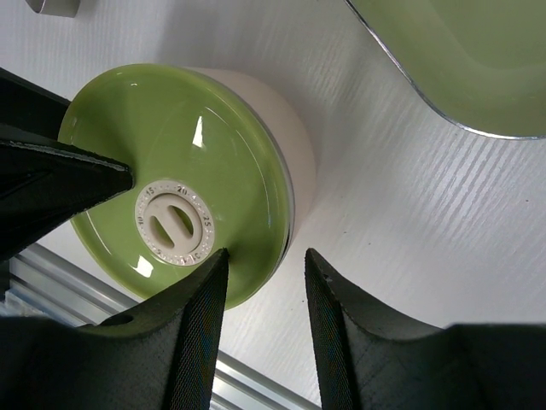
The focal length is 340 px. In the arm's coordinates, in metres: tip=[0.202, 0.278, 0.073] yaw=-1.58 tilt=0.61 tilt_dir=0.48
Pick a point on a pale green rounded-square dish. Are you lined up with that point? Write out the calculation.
Pale green rounded-square dish: at (460, 60)
Spot straight below the gripper: (264, 253)
Error right in the image: about 0.074 m
Error up in the image: about 0.084 m
Image right, in the arm's axes = (cos(yaw), sin(yaw)) = (cos(-1.58), sin(-1.58)) = (-0.009, -1.000)
Image up, in the arm's axes = (-sin(yaw), cos(yaw)) = (1.000, -0.009)
Move = error right * image right + error up * image up = 0.074 * (-0.009, -1.000) + 0.084 * (1.000, -0.009) = (0.083, -0.075) m
Target = tip + move = (0.202, 0.278) + (0.083, -0.075) = (0.285, 0.203) m
Distance to move = sqrt(0.083^2 + (-0.075)^2) = 0.112 m
Lined up (within 0.02 m)? 0.112 >= 0.02, so no
